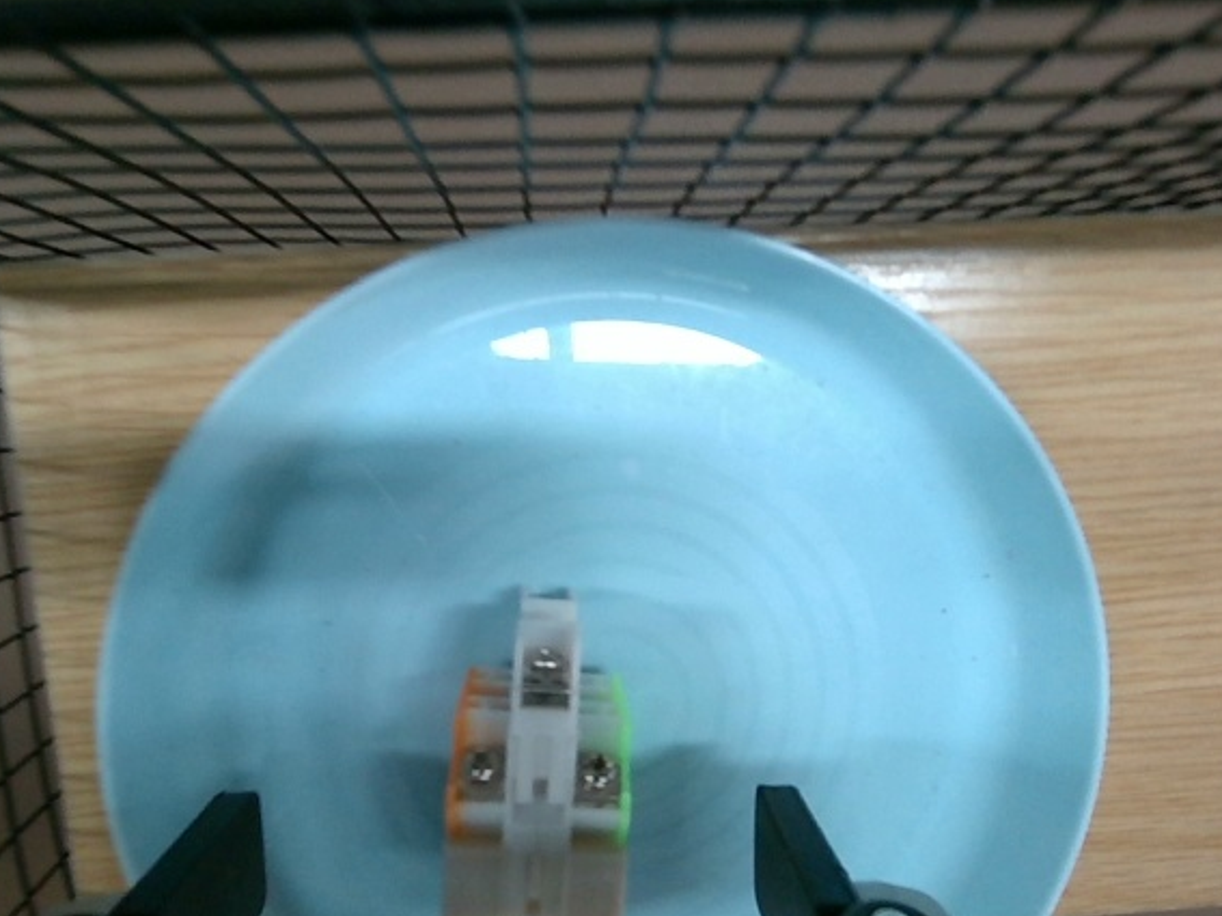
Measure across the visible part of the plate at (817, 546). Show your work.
Real size ~ 18.0 cm
Edge pixels: (110, 609), (1102, 609)
Size in the image = 1102 - 110 = 992 px
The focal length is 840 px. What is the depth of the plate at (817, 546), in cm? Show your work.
Depth = focal length * real size / size in the image = 840 * 18.0 / 992 = 15.2 cm
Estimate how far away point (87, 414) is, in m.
0.157
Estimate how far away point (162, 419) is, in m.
0.158
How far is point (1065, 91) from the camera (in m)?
0.093
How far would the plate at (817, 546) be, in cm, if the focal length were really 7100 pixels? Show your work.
Depth = focal length * real size / size in the image = 7100 * 18.0 / 992 = 128.8 cm
